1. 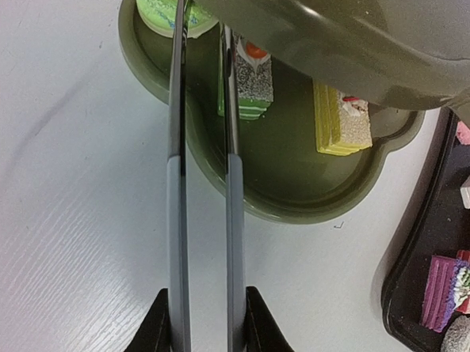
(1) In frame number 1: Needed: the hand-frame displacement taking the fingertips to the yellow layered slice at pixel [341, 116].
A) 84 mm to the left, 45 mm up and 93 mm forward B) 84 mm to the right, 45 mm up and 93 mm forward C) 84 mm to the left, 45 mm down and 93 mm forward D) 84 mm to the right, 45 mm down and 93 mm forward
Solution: B
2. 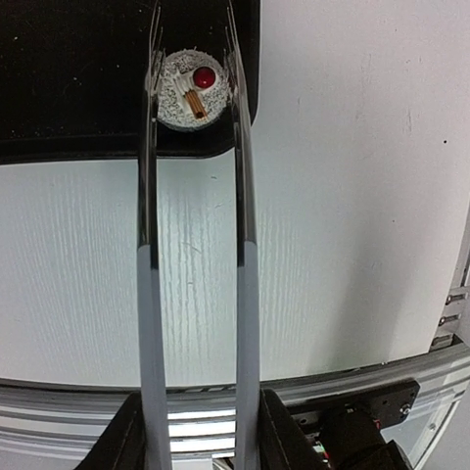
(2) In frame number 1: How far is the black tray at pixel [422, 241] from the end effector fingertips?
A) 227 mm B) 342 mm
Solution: A
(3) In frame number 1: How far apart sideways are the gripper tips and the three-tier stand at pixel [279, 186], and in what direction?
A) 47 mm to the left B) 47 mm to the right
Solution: B
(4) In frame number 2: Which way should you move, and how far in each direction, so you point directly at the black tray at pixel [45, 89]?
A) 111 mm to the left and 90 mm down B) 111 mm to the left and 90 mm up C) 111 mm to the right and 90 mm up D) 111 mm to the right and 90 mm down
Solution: B
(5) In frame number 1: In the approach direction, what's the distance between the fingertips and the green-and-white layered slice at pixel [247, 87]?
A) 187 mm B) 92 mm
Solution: B
